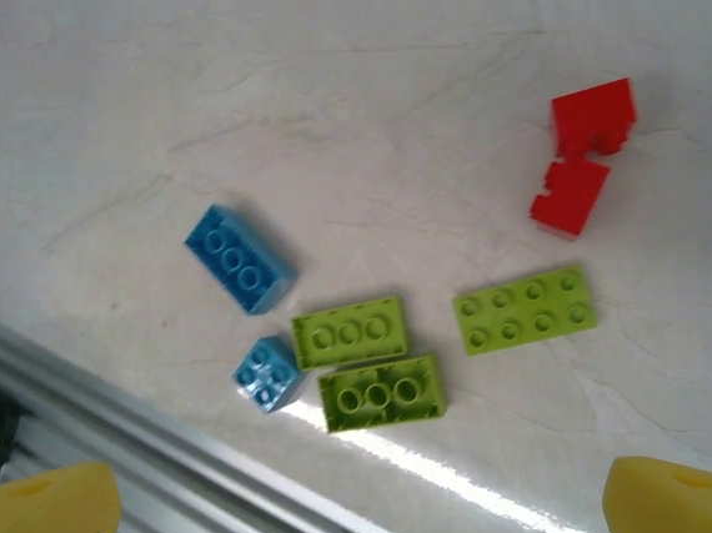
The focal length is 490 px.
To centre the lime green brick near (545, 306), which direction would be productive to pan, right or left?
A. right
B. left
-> A.
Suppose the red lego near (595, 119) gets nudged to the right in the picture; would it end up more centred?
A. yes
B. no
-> B.
